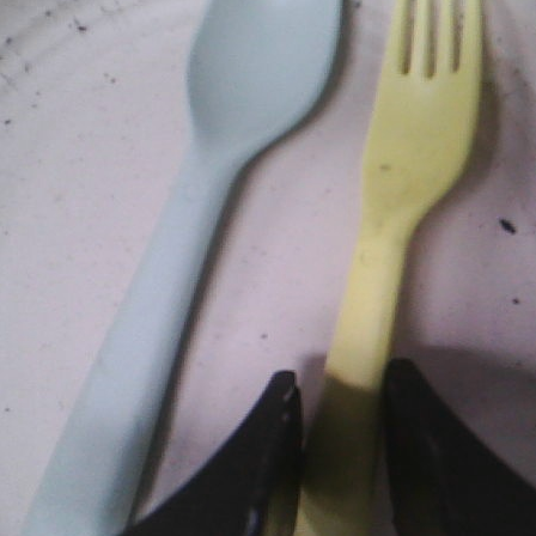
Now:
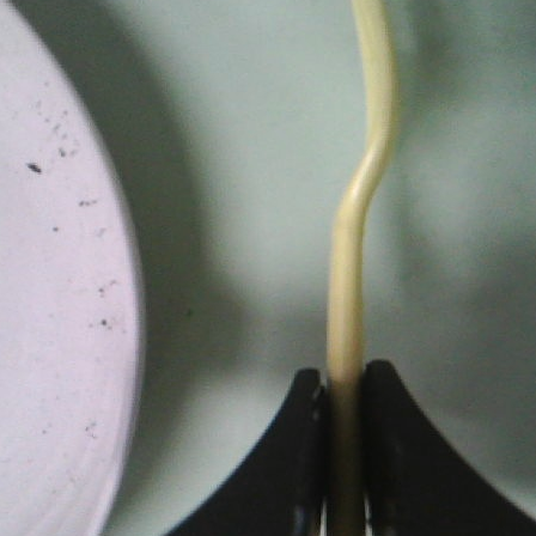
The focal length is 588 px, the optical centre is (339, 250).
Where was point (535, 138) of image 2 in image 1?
out of view
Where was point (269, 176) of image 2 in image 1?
out of view
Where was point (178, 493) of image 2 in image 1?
out of view
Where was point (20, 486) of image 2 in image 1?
out of view
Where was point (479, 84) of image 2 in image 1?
out of view
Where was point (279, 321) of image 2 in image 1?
out of view
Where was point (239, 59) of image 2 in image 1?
out of view
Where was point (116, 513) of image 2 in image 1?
out of view
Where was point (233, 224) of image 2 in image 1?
out of view
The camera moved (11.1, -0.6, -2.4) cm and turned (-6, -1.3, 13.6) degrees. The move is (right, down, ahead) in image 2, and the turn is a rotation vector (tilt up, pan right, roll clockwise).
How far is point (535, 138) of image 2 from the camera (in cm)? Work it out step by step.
Match in image 1: out of view, so can't triangulate
Depth ≈ 13.3 cm
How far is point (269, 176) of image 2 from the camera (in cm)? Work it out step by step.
Match in image 1: out of view, so can't triangulate
Depth ≈ 14.4 cm
